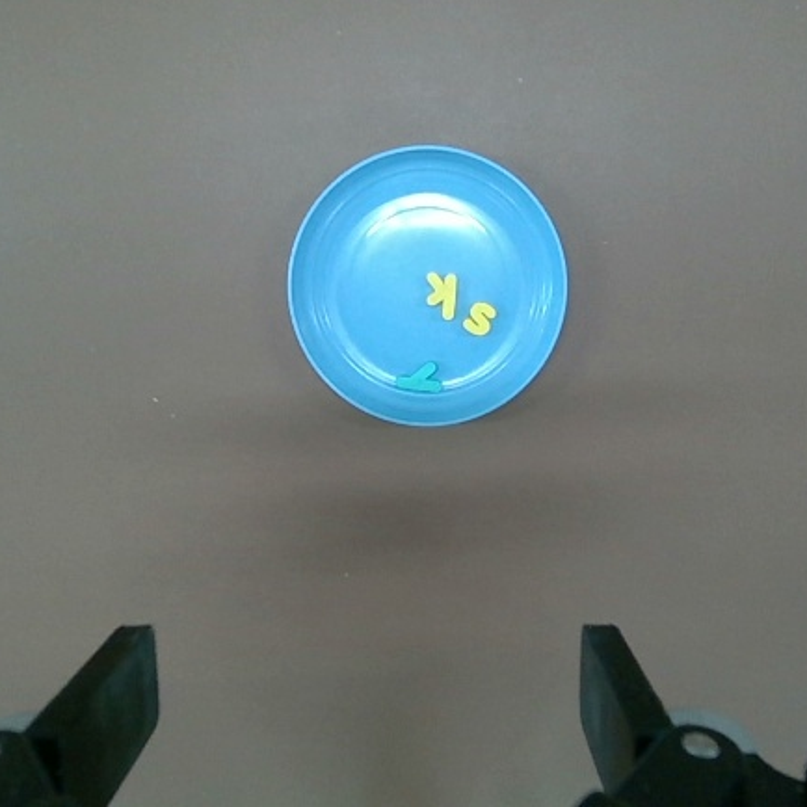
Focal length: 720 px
What would you say the width of the blue plate at 430,272 is? Round it. -> It's about 20 cm across.
